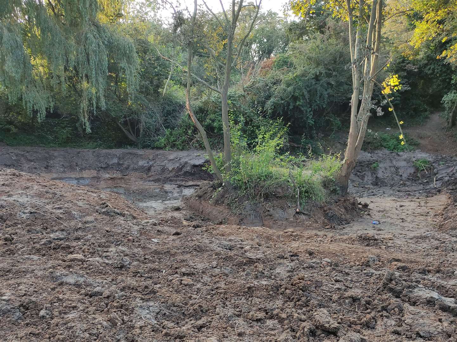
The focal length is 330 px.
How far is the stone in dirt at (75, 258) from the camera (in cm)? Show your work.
Endpoints: (67, 257), (85, 258)
Actual size ≈ 17.8 cm
Apparent size = √((85 - 67)² + (258 - 257)²) = 18 px
Depth = focal length · actual size / apparent size = 330 · 17.8 / 18 = 326.3 cm
